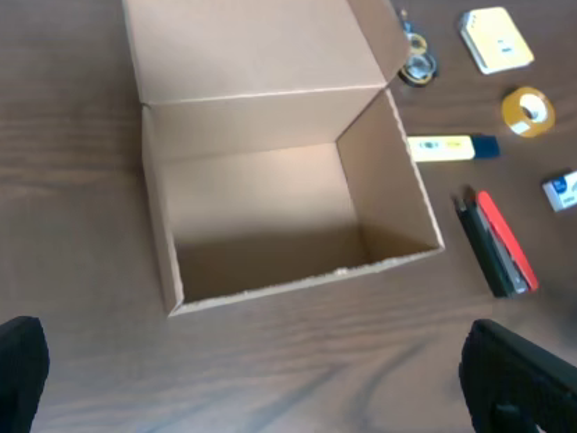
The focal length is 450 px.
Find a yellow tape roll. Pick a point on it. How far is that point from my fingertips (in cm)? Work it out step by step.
Where the fingertips would meet: at (246, 343), depth ≈ 9.5 cm
Yellow tape roll: at (527, 107), depth ≈ 50.1 cm
Forward = object depth - fingertip depth = 50.1 - 9.5 = 40.6 cm
Right of the fingertips ≈ 31.1 cm
Down from the fingertips ≈ -11.8 cm
Distance = sqrt(forward^2 + right^2 + down^2) = sqrt(40.6^2 + 31.1^2 + (-11.8)^2) = 52.5 cm
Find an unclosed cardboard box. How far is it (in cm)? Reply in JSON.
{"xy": [289, 205], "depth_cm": 41.2}
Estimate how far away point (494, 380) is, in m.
0.08
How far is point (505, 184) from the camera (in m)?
0.48
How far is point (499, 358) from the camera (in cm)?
8.1
